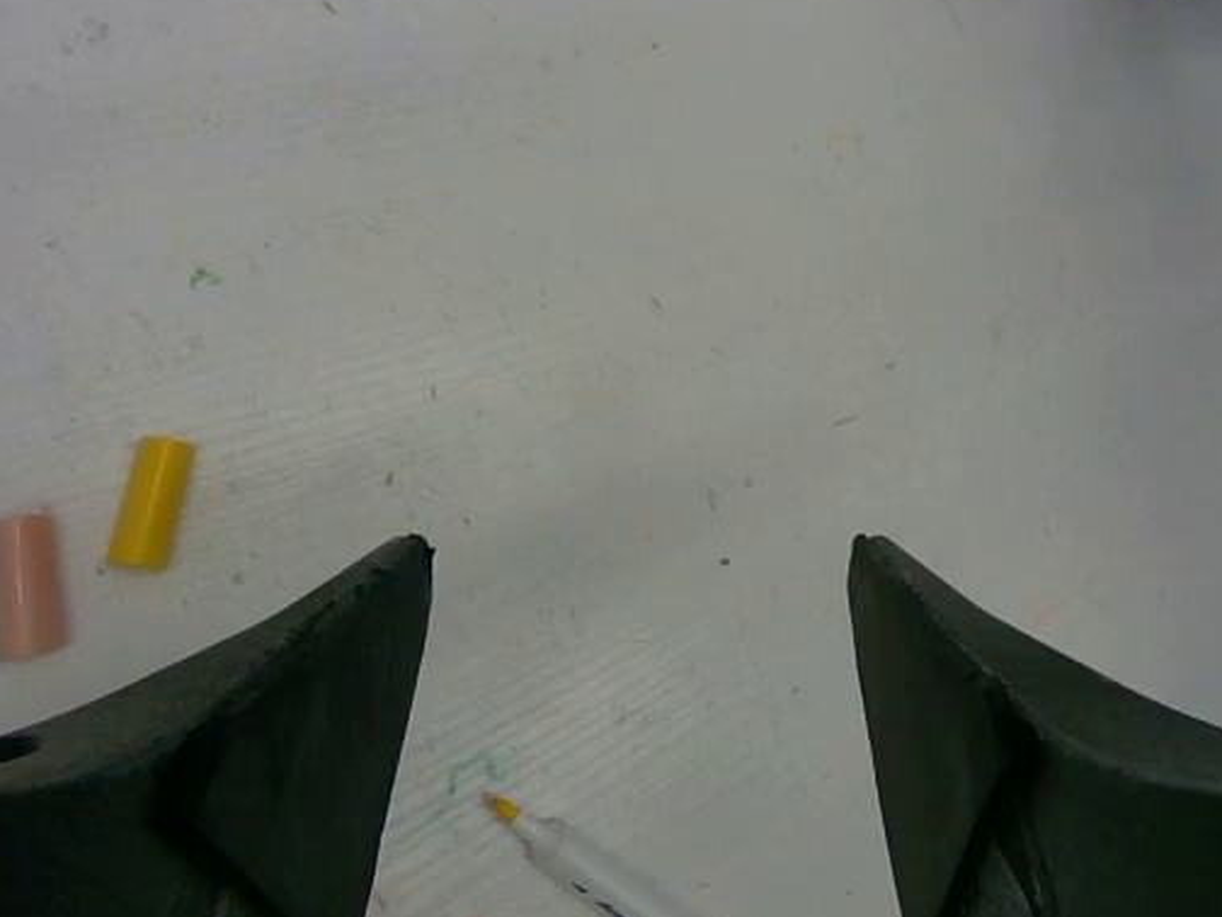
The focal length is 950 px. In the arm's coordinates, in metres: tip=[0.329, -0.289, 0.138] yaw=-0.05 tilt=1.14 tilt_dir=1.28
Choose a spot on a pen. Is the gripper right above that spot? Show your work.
Pen: pixel (612, 889)
Going straight down, the gripper lands at: (448, 586)
Error right in the picture: about 0.052 m
Error up in the picture: about -0.082 m
Picture right, in the arm's axes = (cos(yaw), sin(yaw)) = (cos(-0.05), sin(-0.05)) = (0.999, -0.050)
Picture up, in the arm's axes = (-sin(yaw), cos(yaw)) = (0.050, 0.999)
Move = error right * picture right + error up * picture up = 0.052 * (0.999, -0.050) + (-0.082) * (0.050, 0.999) = (0.048, -0.085) m
Goal = tip + move = (0.329, -0.289) + (0.048, -0.085) = (0.377, -0.374) m
Length of the move = sqrt(0.048^2 + (-0.085)^2) = 0.098 m
Lined up (within 0.02 m)? 0.098 >= 0.02, so no
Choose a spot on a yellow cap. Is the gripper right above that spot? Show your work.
Yellow cap: pixel (161, 469)
Going straight down, the gripper lands at: (448, 586)
Error right in the picture: about -0.071 m
Error up in the picture: about 0.024 m
Picture right, in the arm's axes = (cos(yaw), sin(yaw)) = (cos(-0.05), sin(-0.05)) = (0.999, -0.050)
Picture up, in the arm's axes = (-sin(yaw), cos(yaw)) = (0.050, 0.999)
Move = error right * picture right + error up * picture up = -0.071 * (0.999, -0.050) + 0.024 * (0.050, 0.999) = (-0.070, 0.028) m
Goal = tip + move = (0.329, -0.289) + (-0.070, 0.028) = (0.259, -0.261) m
Length of the move = sqrt((-0.070)^2 + 0.028^2) = 0.075 m
Lined up (within 0.02 m)? 0.075 >= 0.02, so no
